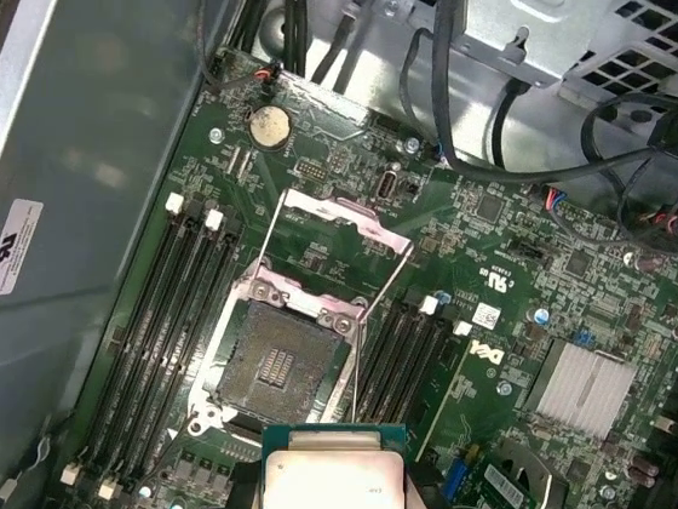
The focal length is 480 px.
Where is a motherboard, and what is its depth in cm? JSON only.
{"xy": [322, 275], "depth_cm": 25.5}
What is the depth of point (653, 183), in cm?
26.7
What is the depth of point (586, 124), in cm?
24.5
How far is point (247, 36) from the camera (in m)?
0.255
